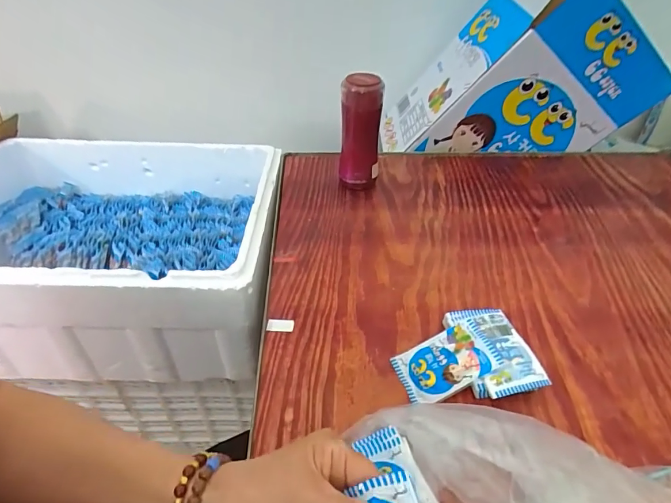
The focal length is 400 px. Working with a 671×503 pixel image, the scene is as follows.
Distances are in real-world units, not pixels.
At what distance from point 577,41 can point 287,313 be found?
0.67 metres

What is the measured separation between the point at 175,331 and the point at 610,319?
583 millimetres

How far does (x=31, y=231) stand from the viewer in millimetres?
785

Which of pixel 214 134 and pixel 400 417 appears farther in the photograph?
pixel 214 134

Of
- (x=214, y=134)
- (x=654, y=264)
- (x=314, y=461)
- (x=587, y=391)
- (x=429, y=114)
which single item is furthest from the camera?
(x=214, y=134)

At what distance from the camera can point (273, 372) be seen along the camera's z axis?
0.45 metres

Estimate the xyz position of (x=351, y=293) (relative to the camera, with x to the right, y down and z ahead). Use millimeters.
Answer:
(21, 55, 537)

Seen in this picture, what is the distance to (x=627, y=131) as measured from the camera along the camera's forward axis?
1.02 meters

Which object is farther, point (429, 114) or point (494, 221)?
point (429, 114)

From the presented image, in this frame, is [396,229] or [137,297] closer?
[137,297]

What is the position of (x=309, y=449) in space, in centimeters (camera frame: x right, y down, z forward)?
(-1.7, 13.0, 26.6)

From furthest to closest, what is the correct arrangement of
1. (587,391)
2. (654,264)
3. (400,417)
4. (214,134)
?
(214,134)
(654,264)
(587,391)
(400,417)

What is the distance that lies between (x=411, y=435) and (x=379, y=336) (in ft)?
0.43

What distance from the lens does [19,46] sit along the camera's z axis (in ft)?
3.04

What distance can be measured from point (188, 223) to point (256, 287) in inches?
13.16

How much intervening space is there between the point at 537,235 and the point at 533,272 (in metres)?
0.10

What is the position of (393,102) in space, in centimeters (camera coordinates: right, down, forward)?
(14.2, -36.6, 99.6)

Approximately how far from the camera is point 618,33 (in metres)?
0.68

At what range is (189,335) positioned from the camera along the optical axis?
0.57 metres

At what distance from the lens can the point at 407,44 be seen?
2.221 ft

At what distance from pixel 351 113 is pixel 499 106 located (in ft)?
1.06

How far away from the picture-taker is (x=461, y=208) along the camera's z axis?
694mm

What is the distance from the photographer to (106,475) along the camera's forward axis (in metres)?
0.28
